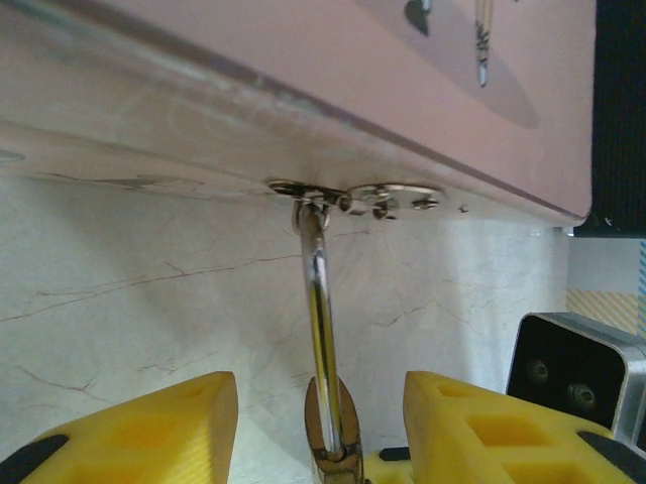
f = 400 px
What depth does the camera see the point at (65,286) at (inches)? 3.8 inches
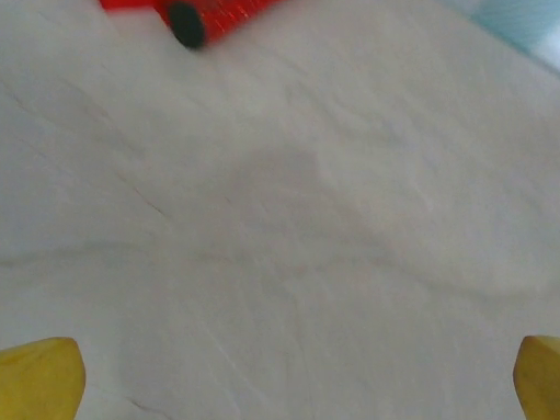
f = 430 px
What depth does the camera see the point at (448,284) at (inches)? 11.8 inches
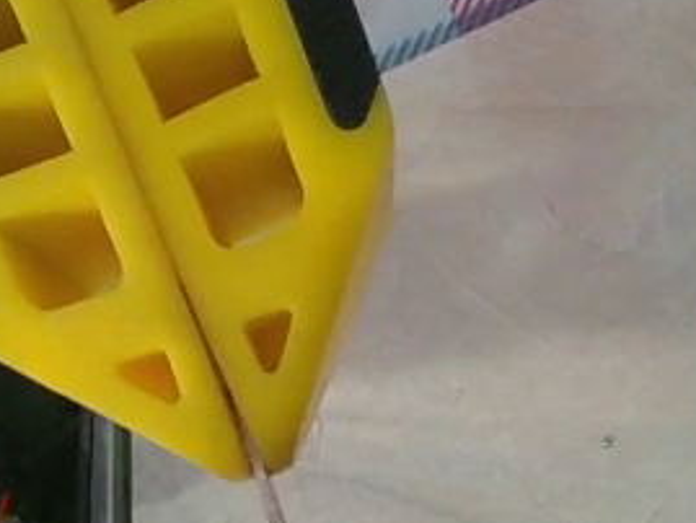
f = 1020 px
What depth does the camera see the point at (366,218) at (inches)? 3.8 inches
